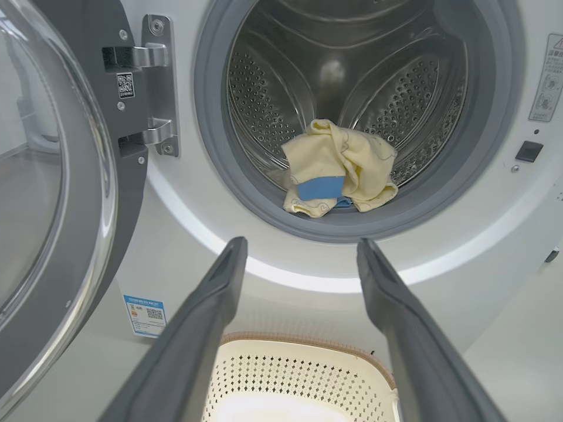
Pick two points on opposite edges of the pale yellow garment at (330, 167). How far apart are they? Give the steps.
Actual span: about 14.6 cm
Edges: (289, 168), (391, 167)
Span in the image = sqrt((391 - 289)^2 + (168 - 167)^2) = 102 px
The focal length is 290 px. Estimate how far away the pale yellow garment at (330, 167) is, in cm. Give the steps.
Distance = focal length * actual span / span in the image = 290 * 14.6 / 102 = 41.5 cm
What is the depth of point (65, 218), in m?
0.23
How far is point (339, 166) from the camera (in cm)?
40.4
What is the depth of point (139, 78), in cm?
25.3
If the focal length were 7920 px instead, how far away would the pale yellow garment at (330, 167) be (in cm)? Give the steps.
Distance = focal length * actual span / span in the image = 7920 * 14.6 / 102 = 1133.6 cm
